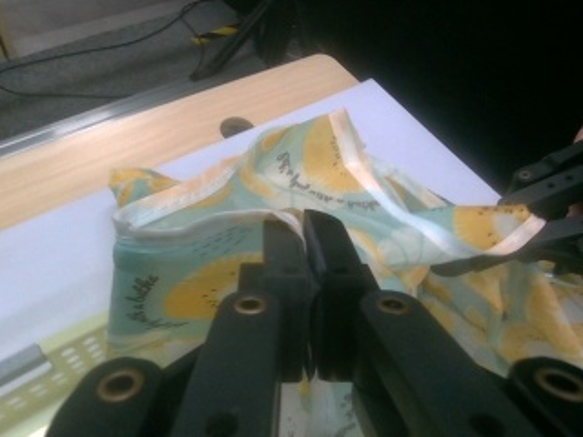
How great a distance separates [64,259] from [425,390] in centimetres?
38.6

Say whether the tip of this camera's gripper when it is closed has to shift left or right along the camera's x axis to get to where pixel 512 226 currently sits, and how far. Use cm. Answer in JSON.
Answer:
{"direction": "right", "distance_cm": 10.4}

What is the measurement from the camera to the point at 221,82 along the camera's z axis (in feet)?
4.923

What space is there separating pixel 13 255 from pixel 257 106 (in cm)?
36.3

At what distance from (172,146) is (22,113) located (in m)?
1.045

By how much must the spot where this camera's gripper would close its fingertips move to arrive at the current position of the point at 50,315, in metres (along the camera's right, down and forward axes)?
(-0.214, 0.079, 0.218)

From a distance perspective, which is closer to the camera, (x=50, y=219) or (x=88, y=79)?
(x=50, y=219)

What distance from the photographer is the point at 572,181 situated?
20.8 centimetres

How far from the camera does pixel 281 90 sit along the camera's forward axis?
23.58 inches

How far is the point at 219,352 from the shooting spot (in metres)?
0.059

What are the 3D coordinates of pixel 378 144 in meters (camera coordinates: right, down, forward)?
(0.118, -0.102, 0.558)

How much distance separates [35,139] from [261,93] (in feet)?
3.075

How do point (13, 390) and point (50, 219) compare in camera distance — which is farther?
point (50, 219)

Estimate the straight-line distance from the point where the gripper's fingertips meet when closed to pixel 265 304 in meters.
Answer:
0.044

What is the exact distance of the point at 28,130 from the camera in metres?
1.185

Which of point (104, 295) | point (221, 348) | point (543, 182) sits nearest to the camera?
point (221, 348)

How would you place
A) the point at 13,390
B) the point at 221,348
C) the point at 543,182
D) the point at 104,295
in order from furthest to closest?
1. the point at 104,295
2. the point at 13,390
3. the point at 543,182
4. the point at 221,348

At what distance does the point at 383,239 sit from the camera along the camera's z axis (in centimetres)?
17.2

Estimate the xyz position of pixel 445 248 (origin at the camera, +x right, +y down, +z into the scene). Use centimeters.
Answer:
(6.7, 1.3, 17.9)

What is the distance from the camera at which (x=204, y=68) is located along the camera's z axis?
1.503m

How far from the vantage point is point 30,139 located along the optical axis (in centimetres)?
114.8

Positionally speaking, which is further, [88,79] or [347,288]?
[88,79]

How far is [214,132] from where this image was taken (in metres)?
0.523

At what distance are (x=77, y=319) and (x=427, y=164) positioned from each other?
471mm

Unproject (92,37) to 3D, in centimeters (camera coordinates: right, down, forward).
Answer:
(-77.2, -70.2, 146.5)

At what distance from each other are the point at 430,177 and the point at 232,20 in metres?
1.521

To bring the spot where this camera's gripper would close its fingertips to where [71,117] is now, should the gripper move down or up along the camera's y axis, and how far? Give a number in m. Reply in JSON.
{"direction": "up", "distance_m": 0.342}
